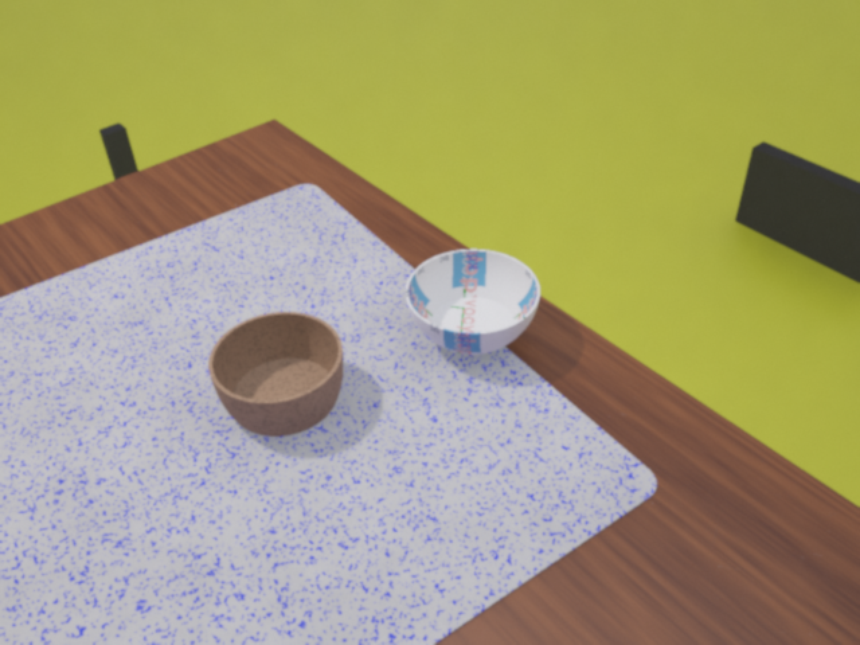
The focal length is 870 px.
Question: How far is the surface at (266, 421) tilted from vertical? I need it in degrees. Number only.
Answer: 9

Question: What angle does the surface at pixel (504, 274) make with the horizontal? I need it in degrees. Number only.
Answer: 69

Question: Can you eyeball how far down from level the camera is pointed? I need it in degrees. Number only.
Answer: 41

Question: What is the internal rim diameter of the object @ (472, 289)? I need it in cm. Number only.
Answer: 10

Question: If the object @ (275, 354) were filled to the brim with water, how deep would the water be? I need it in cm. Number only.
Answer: 4

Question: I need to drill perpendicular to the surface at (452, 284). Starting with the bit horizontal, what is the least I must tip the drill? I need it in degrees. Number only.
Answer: 33

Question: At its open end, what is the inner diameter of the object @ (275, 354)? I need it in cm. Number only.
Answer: 9

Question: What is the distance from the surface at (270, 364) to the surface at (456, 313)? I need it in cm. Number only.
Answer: 16

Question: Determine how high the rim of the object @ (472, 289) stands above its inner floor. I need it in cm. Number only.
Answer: 4

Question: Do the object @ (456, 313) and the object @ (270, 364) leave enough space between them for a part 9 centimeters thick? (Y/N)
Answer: N

